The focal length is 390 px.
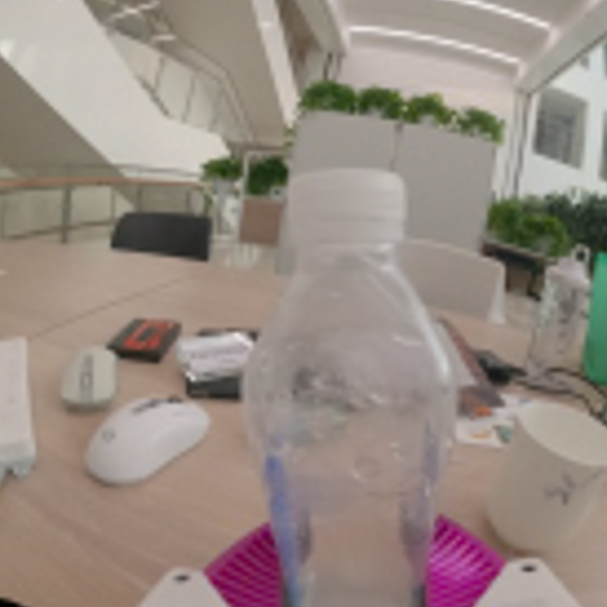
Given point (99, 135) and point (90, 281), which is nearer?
point (90, 281)

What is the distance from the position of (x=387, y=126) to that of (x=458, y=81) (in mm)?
4792

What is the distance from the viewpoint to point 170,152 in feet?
14.96

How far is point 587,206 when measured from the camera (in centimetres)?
355.7

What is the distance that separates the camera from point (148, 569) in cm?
17.8

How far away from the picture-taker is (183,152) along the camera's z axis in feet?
16.02

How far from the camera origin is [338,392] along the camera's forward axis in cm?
7.5

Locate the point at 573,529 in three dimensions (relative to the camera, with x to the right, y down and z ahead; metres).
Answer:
(0.186, 0.153, 0.185)

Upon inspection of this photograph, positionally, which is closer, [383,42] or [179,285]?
[179,285]

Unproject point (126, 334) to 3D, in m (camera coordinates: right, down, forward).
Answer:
(-0.241, 0.034, 0.485)

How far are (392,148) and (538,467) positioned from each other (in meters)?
2.94

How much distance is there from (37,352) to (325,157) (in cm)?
280.3

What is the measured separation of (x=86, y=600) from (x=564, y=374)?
0.76m

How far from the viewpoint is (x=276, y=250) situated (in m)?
3.19

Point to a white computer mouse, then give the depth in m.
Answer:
(148, 440), 0.264 m

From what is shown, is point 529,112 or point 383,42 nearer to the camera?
point 529,112

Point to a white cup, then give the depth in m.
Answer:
(551, 463), 0.184 m

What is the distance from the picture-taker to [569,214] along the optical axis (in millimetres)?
3928

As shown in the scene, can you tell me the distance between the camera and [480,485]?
0.946 feet

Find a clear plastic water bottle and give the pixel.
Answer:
(343,423)
